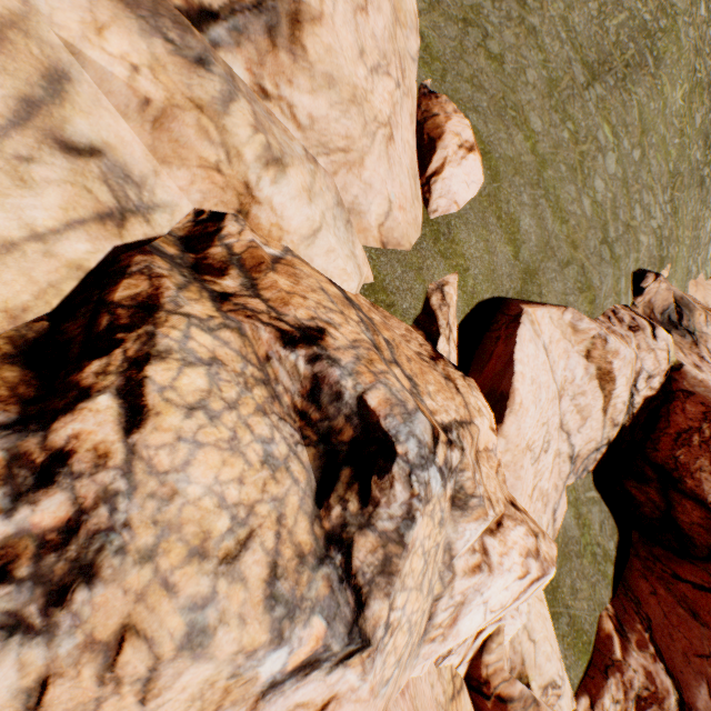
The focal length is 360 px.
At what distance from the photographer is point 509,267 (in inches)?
434

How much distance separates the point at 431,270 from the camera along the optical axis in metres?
9.01

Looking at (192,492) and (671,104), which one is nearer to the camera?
(192,492)

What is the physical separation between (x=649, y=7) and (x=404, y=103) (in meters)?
20.0

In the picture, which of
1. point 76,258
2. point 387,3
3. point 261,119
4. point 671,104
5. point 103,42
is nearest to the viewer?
point 76,258

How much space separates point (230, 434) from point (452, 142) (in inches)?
399

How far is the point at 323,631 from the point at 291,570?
1.65 feet

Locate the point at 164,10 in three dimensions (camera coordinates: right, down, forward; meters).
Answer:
(-2.35, -4.25, 4.38)

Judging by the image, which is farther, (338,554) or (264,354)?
(264,354)

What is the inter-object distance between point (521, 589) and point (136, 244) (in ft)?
23.4

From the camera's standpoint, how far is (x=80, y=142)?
12.7 feet

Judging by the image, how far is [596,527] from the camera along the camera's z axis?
13.3 meters

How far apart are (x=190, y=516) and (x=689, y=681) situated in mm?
16582

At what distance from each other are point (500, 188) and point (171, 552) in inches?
491

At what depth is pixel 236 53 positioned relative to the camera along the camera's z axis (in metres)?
6.12

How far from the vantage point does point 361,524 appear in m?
3.57

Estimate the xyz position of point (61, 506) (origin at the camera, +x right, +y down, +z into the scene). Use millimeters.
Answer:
(-1845, 945, 2232)

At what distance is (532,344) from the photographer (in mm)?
9539

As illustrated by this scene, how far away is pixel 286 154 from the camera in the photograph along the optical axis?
528cm

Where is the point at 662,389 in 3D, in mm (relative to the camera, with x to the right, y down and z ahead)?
(11955, 1319, 13836)

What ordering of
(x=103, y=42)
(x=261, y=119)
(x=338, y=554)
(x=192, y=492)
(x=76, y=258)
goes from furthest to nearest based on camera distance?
(x=261, y=119)
(x=103, y=42)
(x=76, y=258)
(x=338, y=554)
(x=192, y=492)

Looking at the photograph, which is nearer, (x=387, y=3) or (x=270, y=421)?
(x=270, y=421)

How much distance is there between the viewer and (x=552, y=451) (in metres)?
11.4
